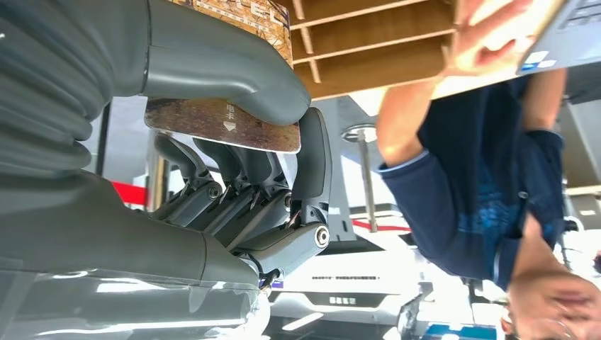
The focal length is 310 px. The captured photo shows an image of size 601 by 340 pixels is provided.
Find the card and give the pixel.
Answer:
(222, 125)

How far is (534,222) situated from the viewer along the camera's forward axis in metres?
0.57
